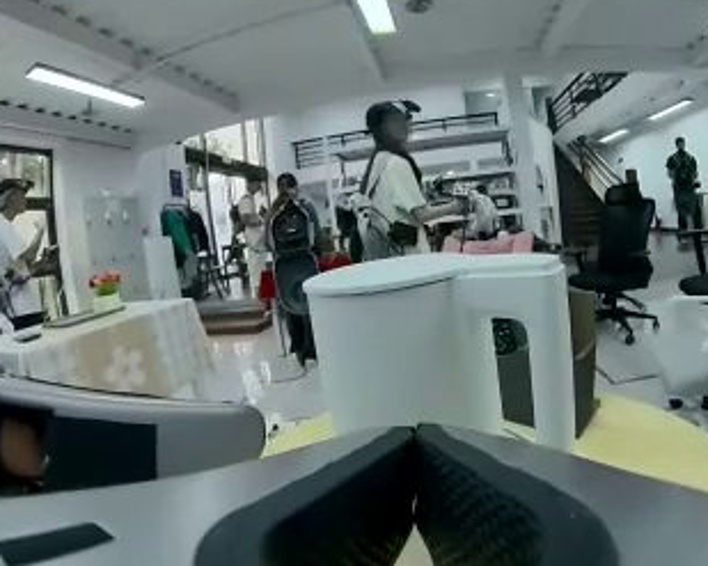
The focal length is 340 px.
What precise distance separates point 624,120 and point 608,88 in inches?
20.71

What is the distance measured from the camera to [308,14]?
92.97 inches

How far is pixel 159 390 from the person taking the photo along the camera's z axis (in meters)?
1.342

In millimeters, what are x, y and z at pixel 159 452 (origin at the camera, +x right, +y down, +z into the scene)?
(-60, 51, 97)

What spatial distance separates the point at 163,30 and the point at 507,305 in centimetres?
347.8

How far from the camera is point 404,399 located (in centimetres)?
20.4

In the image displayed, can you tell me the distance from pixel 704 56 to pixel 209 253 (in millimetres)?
7258

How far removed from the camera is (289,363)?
2.867m

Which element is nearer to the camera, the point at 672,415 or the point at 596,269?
the point at 672,415

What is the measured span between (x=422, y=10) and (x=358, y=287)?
8.699 ft

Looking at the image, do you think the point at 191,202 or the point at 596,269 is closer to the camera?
the point at 596,269

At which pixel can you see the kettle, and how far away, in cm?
[438, 340], 19.8 cm

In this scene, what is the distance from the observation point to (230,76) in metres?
3.394

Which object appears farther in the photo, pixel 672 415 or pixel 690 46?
pixel 690 46

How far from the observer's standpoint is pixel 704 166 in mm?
2781

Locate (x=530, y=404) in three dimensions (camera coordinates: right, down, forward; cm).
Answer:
(21.6, 15.7, 38.9)

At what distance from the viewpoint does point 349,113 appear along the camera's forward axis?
4.381 meters

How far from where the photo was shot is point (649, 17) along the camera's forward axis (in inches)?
79.82
